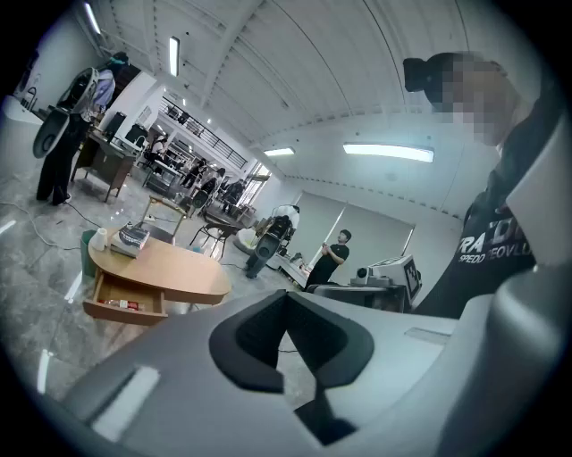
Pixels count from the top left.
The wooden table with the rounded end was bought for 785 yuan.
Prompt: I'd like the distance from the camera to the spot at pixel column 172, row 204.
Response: 109 cm

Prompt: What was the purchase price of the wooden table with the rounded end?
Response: The table was bought for 785 yuan.

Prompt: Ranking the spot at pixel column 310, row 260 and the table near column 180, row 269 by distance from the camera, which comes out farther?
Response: the spot at pixel column 310, row 260

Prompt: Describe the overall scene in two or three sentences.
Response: This is a wide, fisheye view of a large indoor workspace with a white ceiling, long bright lights and a shiny grey floor. A wooden table stands on the left, with more desks, equipment and people further back. A person in a dark top with white lettering is close to the camera on the right.

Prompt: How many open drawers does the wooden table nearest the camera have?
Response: It has one open drawer.

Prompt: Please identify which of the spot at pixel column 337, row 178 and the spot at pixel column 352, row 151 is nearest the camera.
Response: the spot at pixel column 352, row 151

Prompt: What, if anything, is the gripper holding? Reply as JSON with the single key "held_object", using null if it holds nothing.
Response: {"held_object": null}

